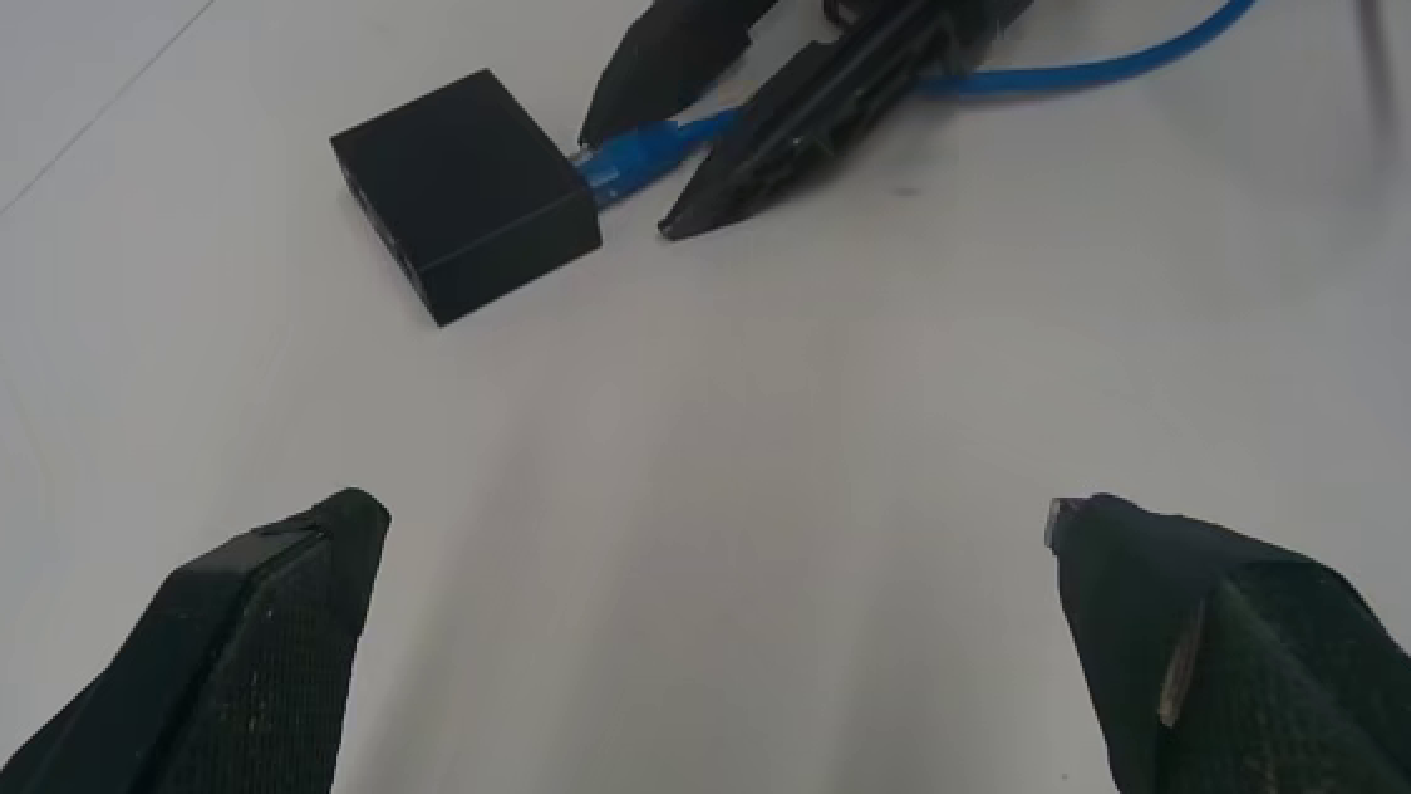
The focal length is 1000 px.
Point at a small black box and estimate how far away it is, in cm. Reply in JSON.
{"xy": [463, 184], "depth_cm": 22.3}
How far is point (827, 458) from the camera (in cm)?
19.1
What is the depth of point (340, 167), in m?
0.24
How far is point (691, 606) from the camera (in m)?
0.18
